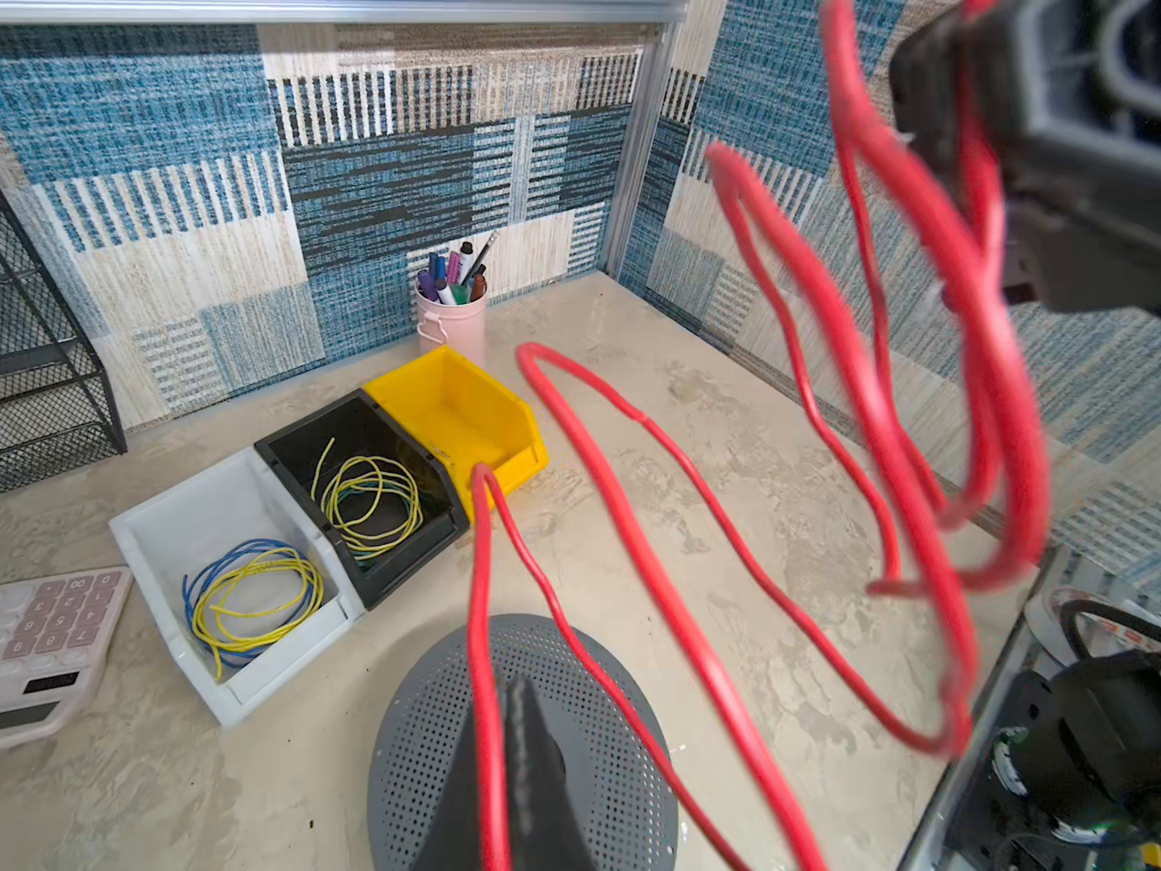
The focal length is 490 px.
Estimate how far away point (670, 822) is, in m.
0.310
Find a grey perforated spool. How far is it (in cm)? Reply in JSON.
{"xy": [621, 797], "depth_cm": 31.7}
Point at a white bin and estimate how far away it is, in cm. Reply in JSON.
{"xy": [231, 504], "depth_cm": 46.9}
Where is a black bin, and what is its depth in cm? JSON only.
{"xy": [353, 419], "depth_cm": 53.2}
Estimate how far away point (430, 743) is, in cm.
32.9
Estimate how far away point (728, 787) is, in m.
0.385
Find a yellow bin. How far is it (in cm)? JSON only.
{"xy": [446, 400], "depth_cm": 63.5}
